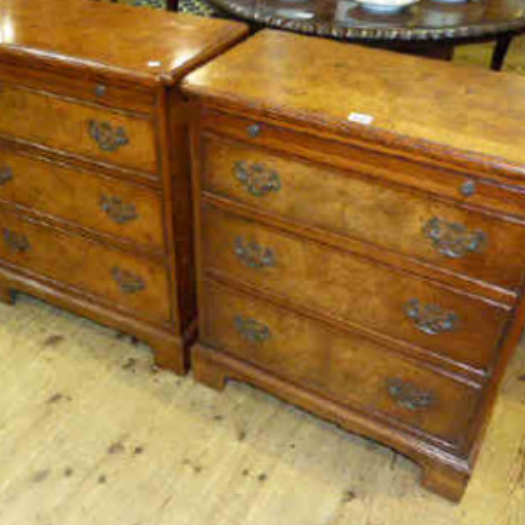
Straight-line distance, the ornate brass handle plate located at 453,238 to the wooden drawer located at 392,165 (centimetres)? Use a full sentence.
Answer: distance from the ornate brass handle plate located at 453,238 to the wooden drawer located at 392,165 is roughly 13 cm
